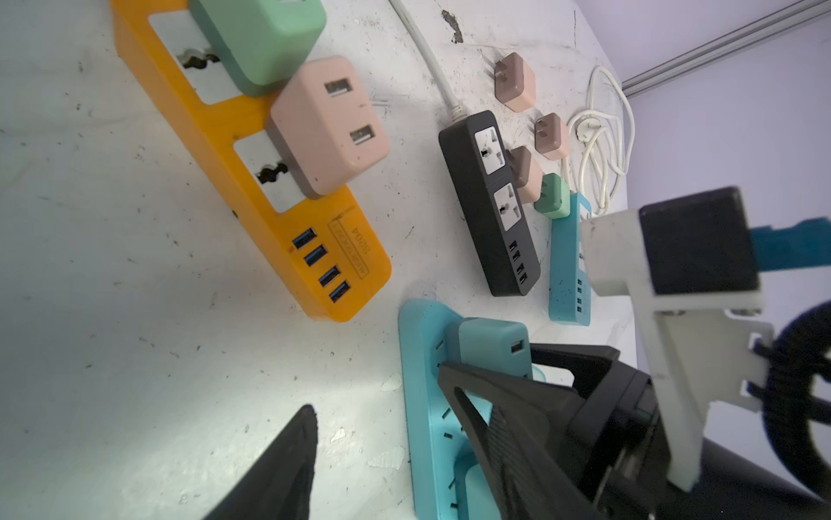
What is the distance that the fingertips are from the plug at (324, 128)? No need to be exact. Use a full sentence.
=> From the end effector fingertips to the plug at (324, 128) it is 101 millimeters.
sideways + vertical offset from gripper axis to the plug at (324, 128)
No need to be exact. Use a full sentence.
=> To line the gripper up with the plug at (324, 128) in its own frame, it should move 30 millimeters left and 78 millimeters up.
